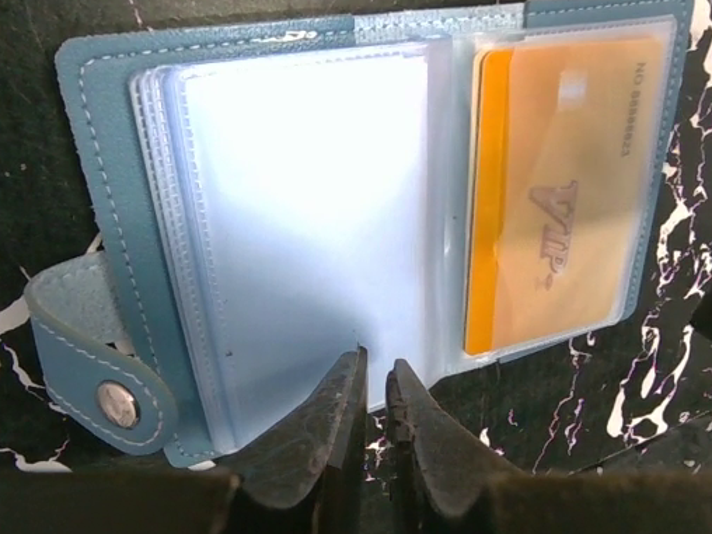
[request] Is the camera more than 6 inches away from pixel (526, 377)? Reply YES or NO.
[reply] YES
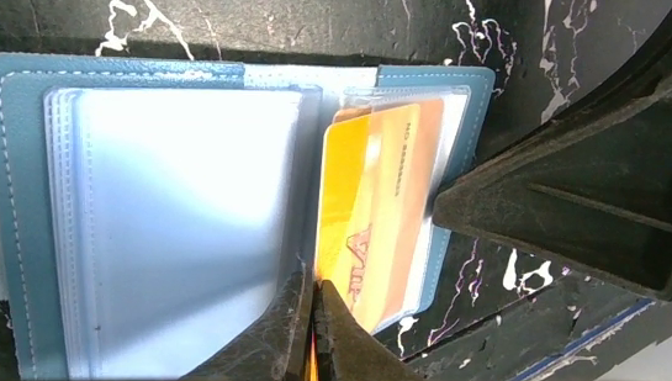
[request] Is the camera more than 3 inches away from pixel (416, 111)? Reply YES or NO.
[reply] YES
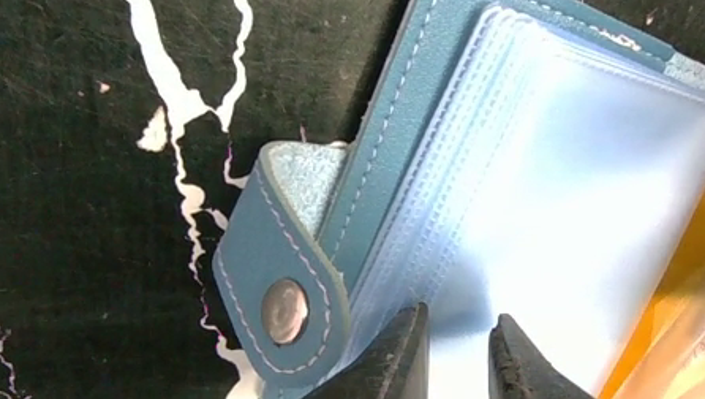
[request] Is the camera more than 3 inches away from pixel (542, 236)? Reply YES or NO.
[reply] YES
